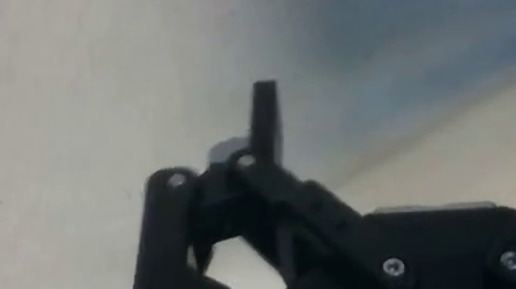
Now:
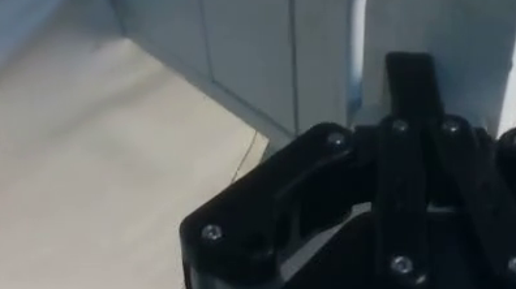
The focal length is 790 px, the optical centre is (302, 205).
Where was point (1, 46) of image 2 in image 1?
out of view
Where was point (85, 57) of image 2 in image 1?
out of view
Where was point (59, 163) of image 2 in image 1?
out of view
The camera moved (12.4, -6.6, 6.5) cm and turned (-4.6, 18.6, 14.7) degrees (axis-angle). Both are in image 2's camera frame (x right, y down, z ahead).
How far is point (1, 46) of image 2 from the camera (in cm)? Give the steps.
In image 1: out of view, so can't triangulate
Depth ~ 48.0 cm
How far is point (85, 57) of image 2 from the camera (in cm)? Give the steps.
In image 1: out of view, so can't triangulate
Depth ~ 52.9 cm
